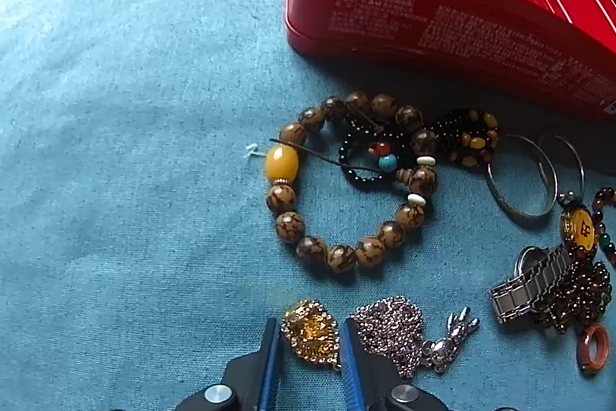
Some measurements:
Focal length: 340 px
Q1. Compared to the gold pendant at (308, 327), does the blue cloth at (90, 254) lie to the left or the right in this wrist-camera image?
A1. left

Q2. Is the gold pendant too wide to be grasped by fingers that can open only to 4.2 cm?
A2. nope

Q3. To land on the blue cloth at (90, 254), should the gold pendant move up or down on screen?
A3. up

